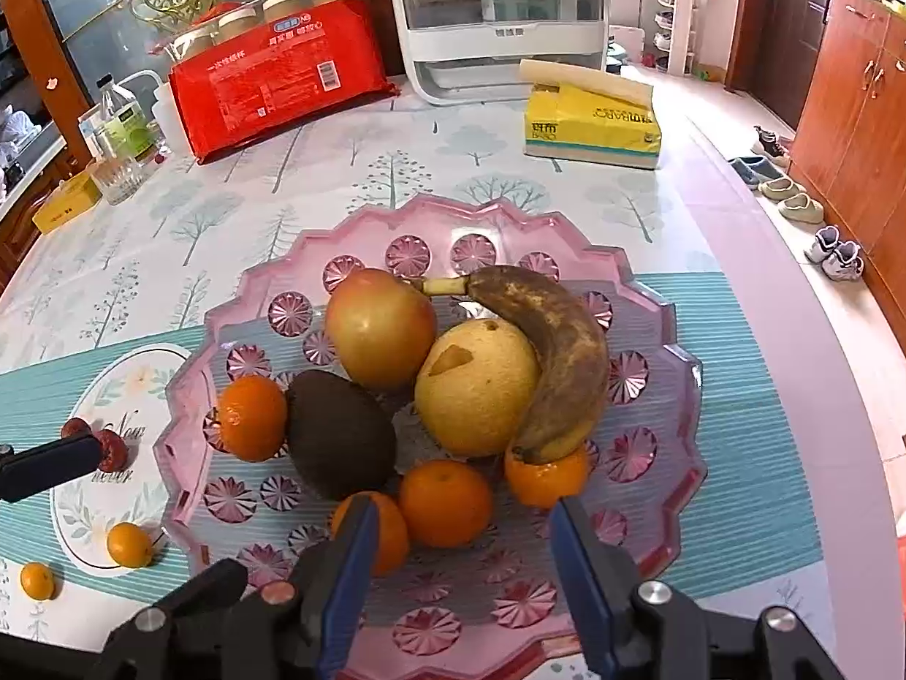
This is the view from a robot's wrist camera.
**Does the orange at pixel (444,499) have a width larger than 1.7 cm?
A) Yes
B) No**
A

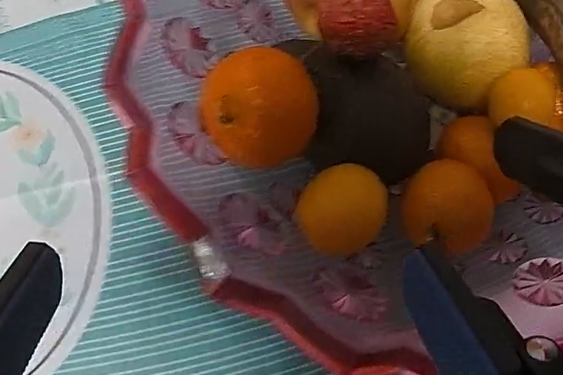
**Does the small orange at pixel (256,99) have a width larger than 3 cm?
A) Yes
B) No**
A

